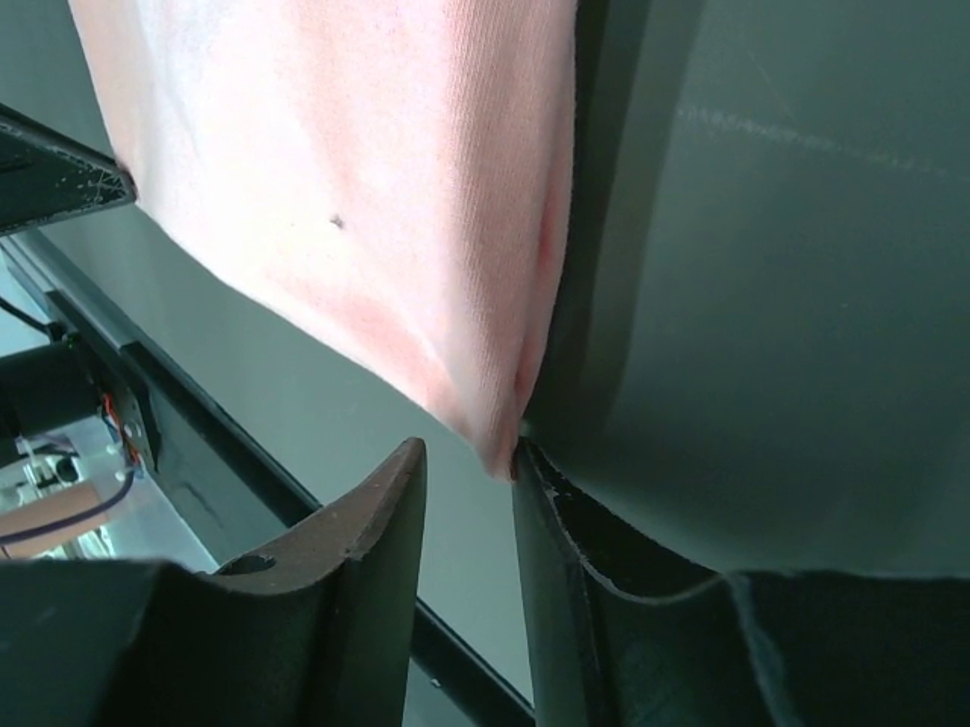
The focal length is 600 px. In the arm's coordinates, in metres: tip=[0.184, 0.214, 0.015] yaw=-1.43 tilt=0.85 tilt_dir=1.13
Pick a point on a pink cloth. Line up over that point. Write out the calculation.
Pink cloth: at (358, 159)
Going straight down, the gripper lands at: (499, 432)
Error right in the picture: about -0.029 m
Error up in the picture: about 0.067 m
Picture right, in the arm's axes = (cos(yaw), sin(yaw)) = (cos(-1.43), sin(-1.43)) = (0.140, -0.990)
Picture up, in the arm's axes = (-sin(yaw), cos(yaw)) = (0.990, 0.140)
Move = error right * picture right + error up * picture up = -0.029 * (0.140, -0.990) + 0.067 * (0.990, 0.140) = (0.062, 0.038) m
New position = tip + move = (0.184, 0.214) + (0.062, 0.038) = (0.246, 0.252) m
Length of the move = sqrt(0.062^2 + 0.038^2) = 0.073 m
Lined up to begin with (within 0.02 m)? 0.073 >= 0.02, so no
